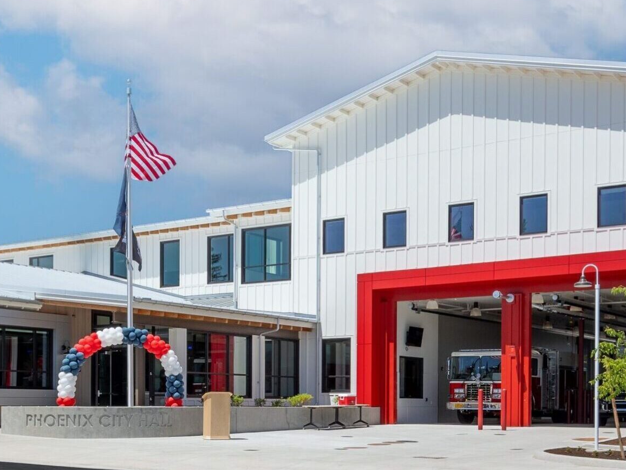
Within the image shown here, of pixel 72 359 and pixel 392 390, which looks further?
pixel 392 390

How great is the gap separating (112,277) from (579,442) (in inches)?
965

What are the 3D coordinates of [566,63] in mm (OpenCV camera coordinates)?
(7242, -4894, 34452)

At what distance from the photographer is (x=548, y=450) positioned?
25.1 metres

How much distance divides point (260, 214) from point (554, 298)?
1148 cm

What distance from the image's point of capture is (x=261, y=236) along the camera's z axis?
43.8 meters

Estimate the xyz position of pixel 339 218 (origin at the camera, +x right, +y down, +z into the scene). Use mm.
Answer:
(899, -544, 40398)

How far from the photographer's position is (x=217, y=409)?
29.0 m

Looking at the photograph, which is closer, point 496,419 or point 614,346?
point 614,346

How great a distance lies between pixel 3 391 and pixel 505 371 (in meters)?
14.7

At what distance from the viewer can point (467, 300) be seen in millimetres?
41118

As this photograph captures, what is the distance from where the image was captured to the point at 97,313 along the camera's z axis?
36.7 metres

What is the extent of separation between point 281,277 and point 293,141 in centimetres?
479

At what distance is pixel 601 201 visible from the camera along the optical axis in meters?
34.2

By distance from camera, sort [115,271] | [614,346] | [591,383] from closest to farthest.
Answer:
[614,346] < [591,383] < [115,271]

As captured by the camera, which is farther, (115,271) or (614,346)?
(115,271)

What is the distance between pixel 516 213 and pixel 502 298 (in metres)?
2.59

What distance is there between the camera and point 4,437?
29.0 metres

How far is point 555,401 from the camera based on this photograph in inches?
1705

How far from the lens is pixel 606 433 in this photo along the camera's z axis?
1275 inches

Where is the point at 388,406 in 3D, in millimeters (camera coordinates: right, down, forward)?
(2446, 5575, 39341)

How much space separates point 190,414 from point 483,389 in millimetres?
12015

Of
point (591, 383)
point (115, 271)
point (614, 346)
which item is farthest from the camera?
point (115, 271)
